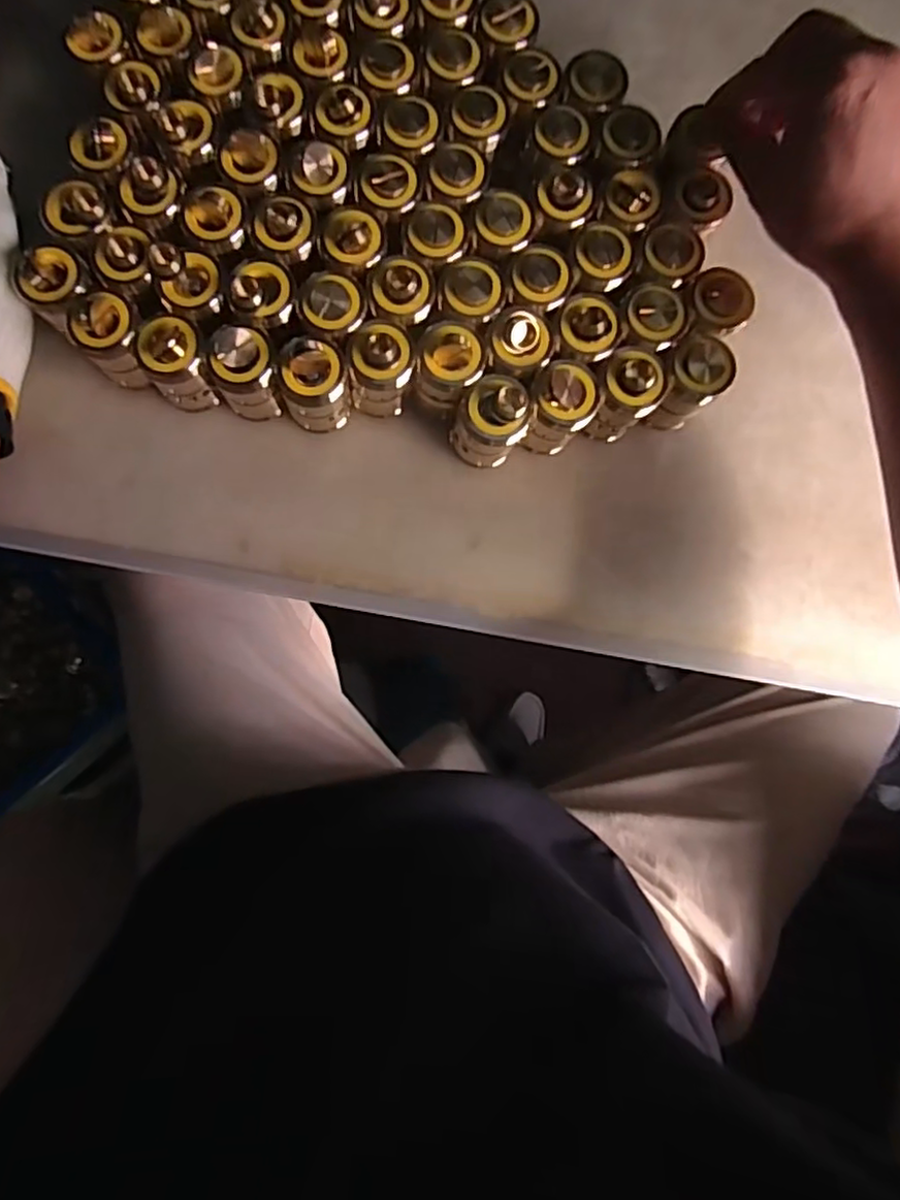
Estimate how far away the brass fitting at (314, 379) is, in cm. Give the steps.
Edge pixels: (314, 338), (314, 432)
True size ≈ 5.5 cm
Size in pixels = 432 − 338 = 94 px
Focal length ≈ 680 px
Depth = focal length × true size / size in pixels = 680 × 5.5 / 94 = 39.8 cm
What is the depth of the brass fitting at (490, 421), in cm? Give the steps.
Edge pixels: (522, 384), (459, 458)
True size ≈ 5.7 cm
Size in pixels = √((522 − 459)² + (458 − 384)²) = 97 px
Depth = focal length × true size / size in pixels = 680 × 5.7 / 97 = 40.0 cm
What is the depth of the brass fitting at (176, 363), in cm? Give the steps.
Edge pixels: (158, 316), (190, 412)
True size ≈ 5.9 cm
Size in pixels = √((190 − 158)² + (412 − 316)²) = 101 px
Depth = focal length × true size / size in pixels = 680 × 5.9 / 101 = 39.7 cm
